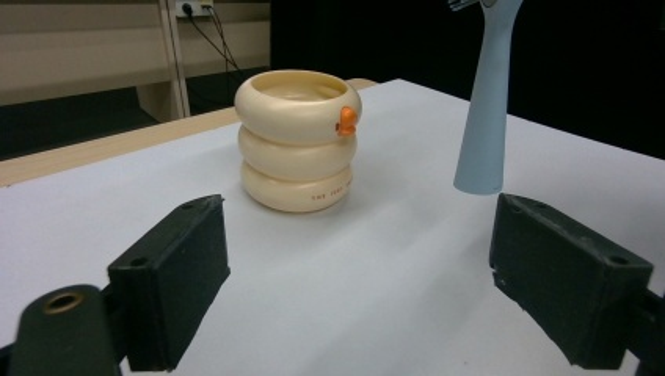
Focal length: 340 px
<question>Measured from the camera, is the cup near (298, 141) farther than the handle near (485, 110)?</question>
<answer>Yep.</answer>
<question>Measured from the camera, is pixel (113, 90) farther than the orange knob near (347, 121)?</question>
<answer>Yep.</answer>
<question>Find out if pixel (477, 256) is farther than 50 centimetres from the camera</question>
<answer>Nope.</answer>
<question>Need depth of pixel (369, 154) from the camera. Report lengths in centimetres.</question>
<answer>It's 40.6 centimetres away.</answer>
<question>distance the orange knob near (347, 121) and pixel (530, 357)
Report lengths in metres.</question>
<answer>I get 0.194 metres.</answer>
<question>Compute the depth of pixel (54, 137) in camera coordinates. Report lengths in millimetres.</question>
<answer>I'd estimate 1732 millimetres.</answer>
